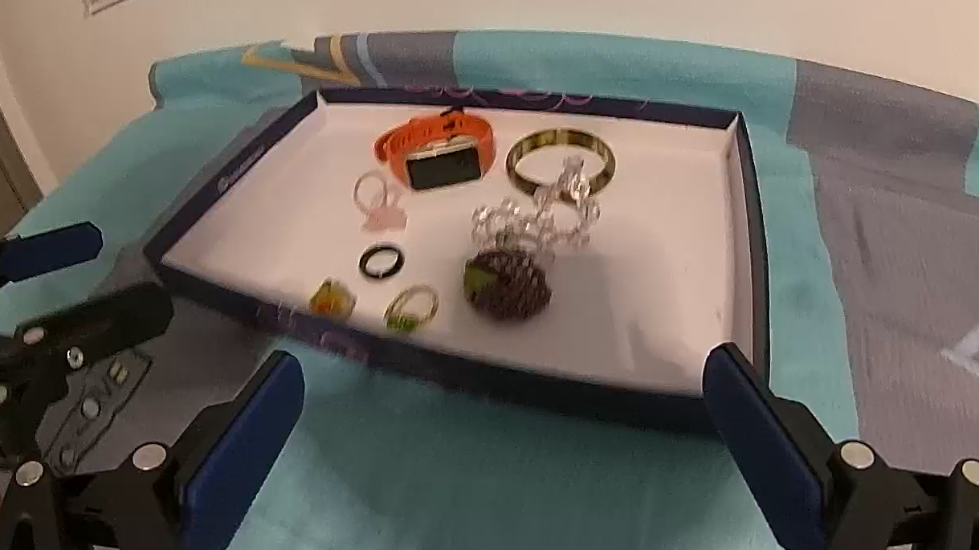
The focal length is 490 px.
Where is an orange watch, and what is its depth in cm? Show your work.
Pixel: (428, 152)
Endpoints: (381, 162), (493, 138)
Apparent span = √((493 - 381)² + (162 - 138)²) = 115 px
Actual span ≈ 6.8 cm
Depth = focal length × actual span / apparent span = 490 × 6.8 / 115 = 29.0 cm
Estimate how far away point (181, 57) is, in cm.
48.0
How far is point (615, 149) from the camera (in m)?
0.29
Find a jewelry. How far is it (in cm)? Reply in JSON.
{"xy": [393, 268], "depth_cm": 23.1}
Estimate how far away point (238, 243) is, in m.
0.26
